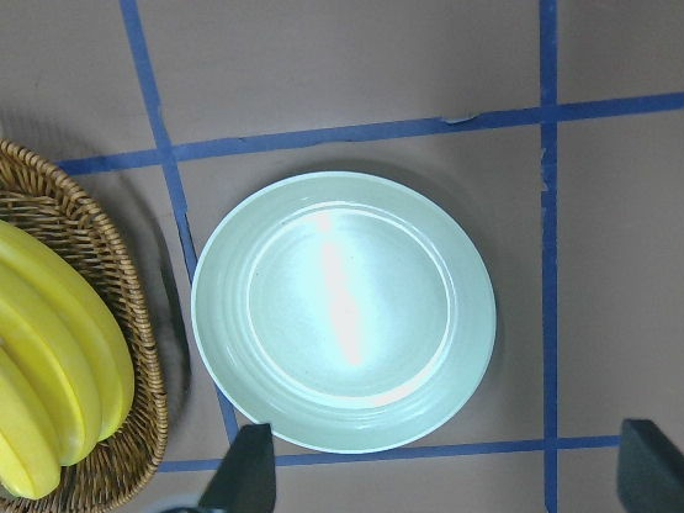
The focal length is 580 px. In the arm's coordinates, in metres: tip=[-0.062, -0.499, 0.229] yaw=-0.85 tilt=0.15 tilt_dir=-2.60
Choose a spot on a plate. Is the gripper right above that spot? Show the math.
Plate: pixel (343, 307)
Where the gripper would land: (438, 238)
Offset right in the picture ~ -0.064 m
Offset up in the picture ~ -0.050 m
Picture right, in the arm's axes = (cos(yaw), sin(yaw)) = (cos(-0.85), sin(-0.85)) = (0.660, -0.751)
Picture up, in the arm's axes = (-sin(yaw), cos(yaw)) = (0.751, 0.660)
Move = offset right * picture right + offset up * picture up = -0.064 * (0.660, -0.751) + (-0.050) * (0.751, 0.660) = (-0.080, 0.015) m
Goal = tip + move = (-0.062, -0.499) + (-0.080, 0.015) = (-0.142, -0.484) m
Distance to move = sqrt((-0.080)**2 + 0.015**2) = 0.081 m
Lined up (within 0.02 m)? 0.081 >= 0.02, so no
